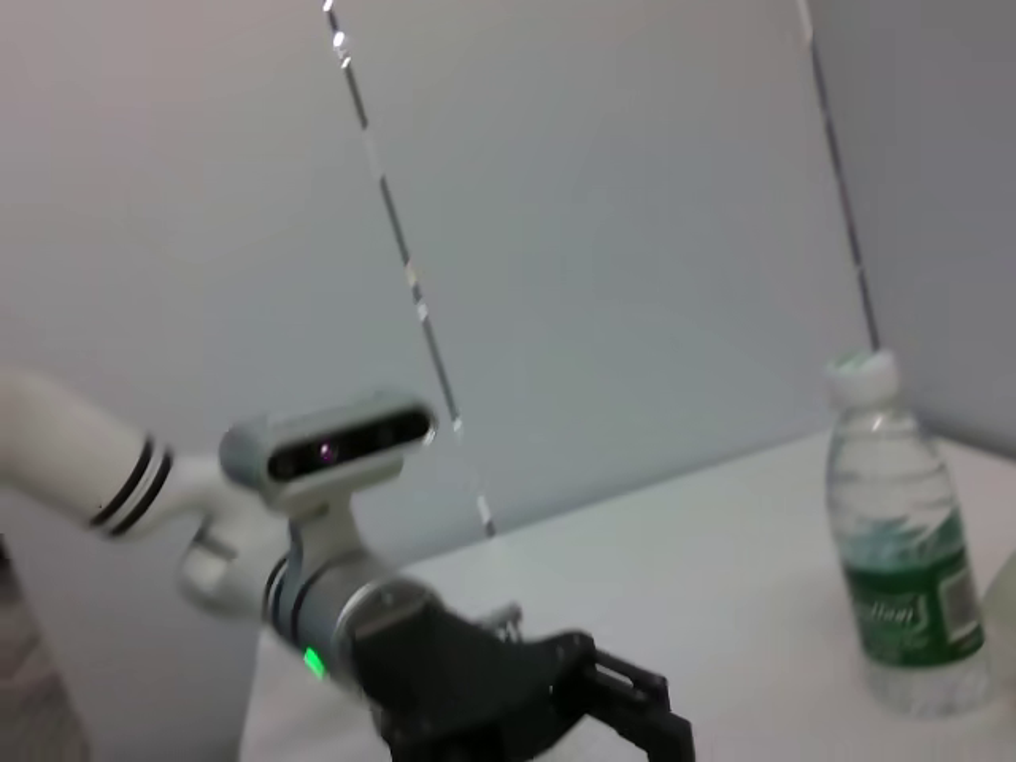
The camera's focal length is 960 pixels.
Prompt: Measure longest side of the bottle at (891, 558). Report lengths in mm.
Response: 177 mm

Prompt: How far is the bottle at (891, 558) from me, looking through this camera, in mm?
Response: 448 mm

